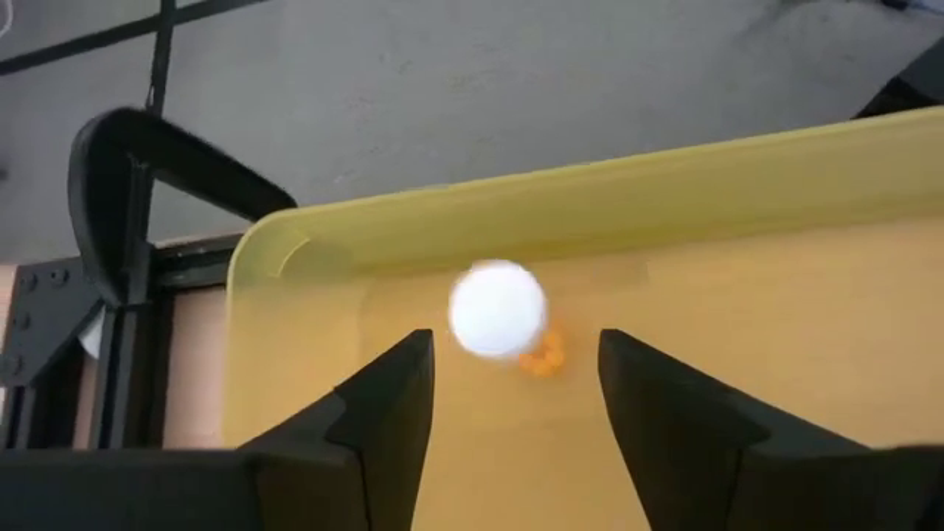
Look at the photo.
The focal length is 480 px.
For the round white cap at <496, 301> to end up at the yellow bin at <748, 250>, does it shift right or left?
Right

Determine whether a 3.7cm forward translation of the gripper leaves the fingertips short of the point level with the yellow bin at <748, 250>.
Yes

